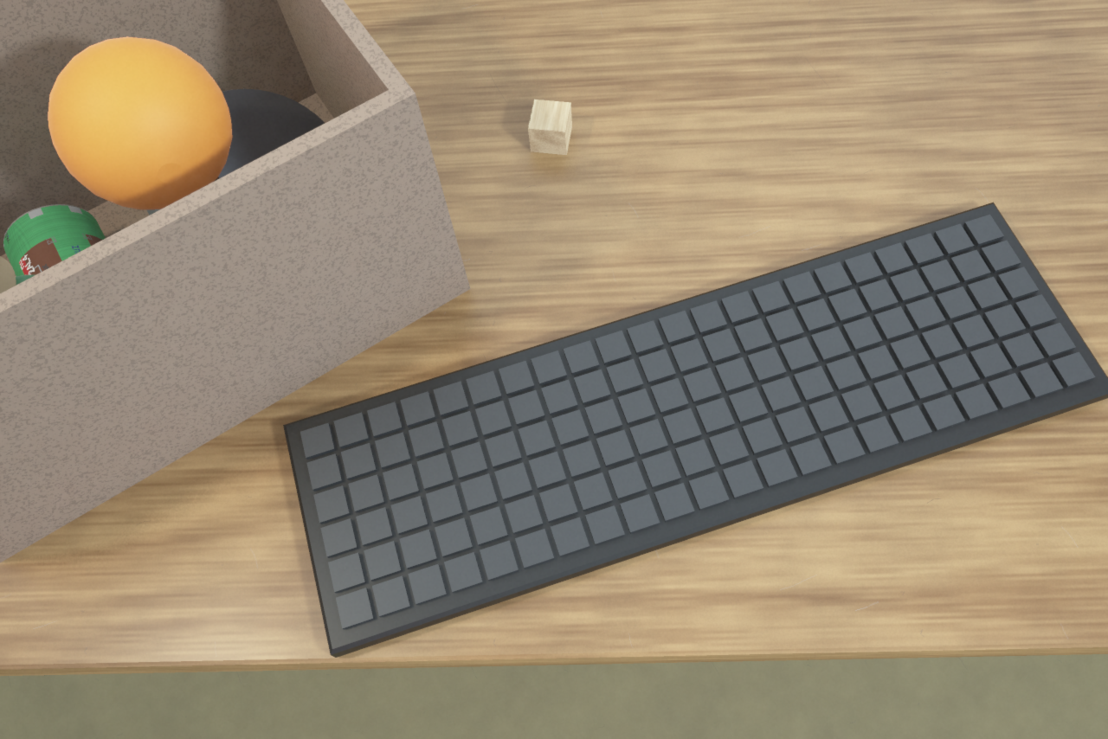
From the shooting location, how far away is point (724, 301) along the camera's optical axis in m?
0.52

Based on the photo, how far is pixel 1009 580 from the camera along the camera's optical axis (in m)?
0.46

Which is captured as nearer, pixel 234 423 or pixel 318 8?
pixel 318 8

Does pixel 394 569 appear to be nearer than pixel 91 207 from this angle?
Yes

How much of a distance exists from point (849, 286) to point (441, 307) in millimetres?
239

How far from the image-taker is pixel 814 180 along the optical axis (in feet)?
1.87

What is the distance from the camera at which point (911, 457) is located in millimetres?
477

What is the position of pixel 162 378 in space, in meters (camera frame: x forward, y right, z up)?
(0.452, -0.194, -0.005)

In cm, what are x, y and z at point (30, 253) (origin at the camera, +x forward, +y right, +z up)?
(51.5, -29.6, 6.6)

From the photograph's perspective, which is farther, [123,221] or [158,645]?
[123,221]

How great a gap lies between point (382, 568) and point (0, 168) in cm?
32.8

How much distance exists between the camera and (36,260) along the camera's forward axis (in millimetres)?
512

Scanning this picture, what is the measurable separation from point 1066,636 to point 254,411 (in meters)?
0.44

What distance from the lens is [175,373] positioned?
45.4 cm

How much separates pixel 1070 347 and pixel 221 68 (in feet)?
1.71

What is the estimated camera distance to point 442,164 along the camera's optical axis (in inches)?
23.32

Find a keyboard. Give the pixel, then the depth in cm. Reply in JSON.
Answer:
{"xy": [678, 423], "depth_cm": 48.9}

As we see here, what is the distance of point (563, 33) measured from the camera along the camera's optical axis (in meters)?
0.64
